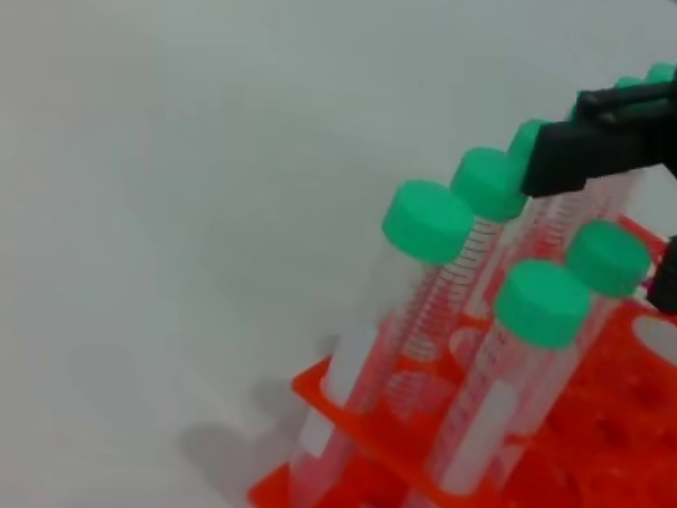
Where along the depth axis is pixel <29, 339>, counting from the camera, in metres? Reply in plain English. Its depth is about 0.35 m.
Are the camera and pixel <565, 66> separated by more than 1.5 m? No
For this image, determine the depth of pixel <157, 226>. Answer in metres. Reply in plain English. It's about 0.42 m away.
Can you tell me whether pixel <512, 503> or pixel <138, 214> is closer to the camera? Reply in plain English. That's pixel <512, 503>.
Check whether the distance from the camera to pixel <639, 501> exceeds 0.16 m. Yes
what depth is pixel <566, 161> at
Answer in metres. Reply in plain English. It's 0.30 m away.
